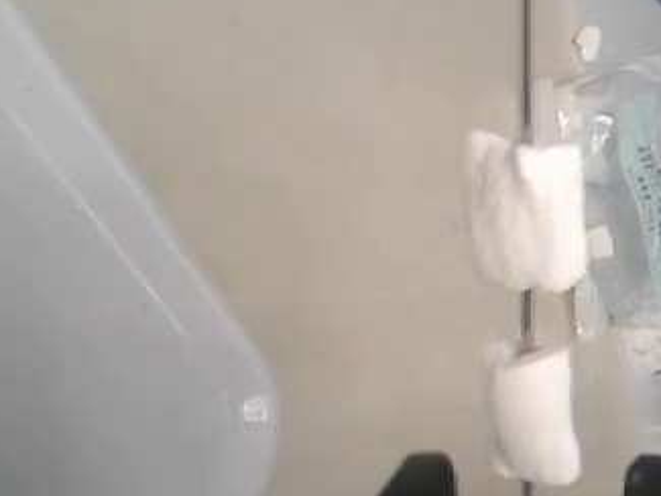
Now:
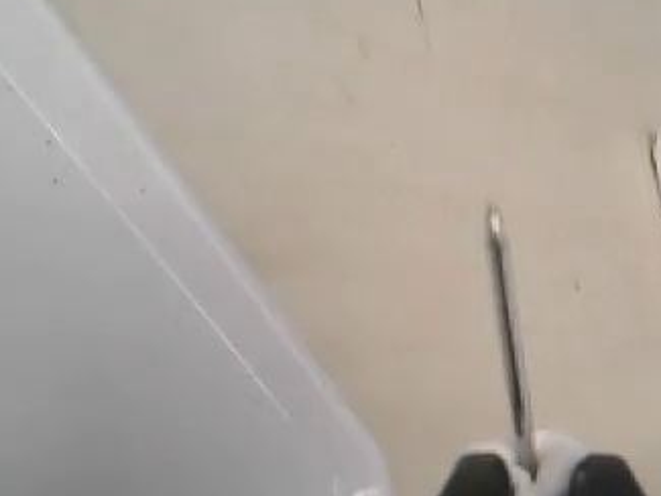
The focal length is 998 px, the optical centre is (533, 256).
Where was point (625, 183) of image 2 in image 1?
[500, 132]
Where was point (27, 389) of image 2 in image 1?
out of view
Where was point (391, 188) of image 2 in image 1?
[276, 113]
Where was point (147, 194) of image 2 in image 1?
[35, 93]
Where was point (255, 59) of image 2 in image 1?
out of view
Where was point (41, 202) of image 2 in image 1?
out of view
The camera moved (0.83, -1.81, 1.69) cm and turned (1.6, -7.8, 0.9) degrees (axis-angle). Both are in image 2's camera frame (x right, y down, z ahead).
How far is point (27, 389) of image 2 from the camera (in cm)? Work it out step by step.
Same point in image 1: out of view, so can't triangulate
Depth by eye ≈ 23.9 cm
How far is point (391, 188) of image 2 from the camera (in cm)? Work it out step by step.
Same point in image 1: (276, 113)
Lens distortion: small
Without the rotation = (276, 113) rotated by (-1.6, 7.8, -0.9) degrees = (416, 147)
Shift in y = 147 - 188 = -41 px
Pixels from centre = 147 - 256 = -109 px
Depth = (focal length × move down - pixels from centre × move ahead) / shift = (998 × (-1.81) - (-109) × 1.69) / (-41) = (-1806.38 - (-184.21)) / (-41) = -1622.17 / (-41) = 39.6 cm
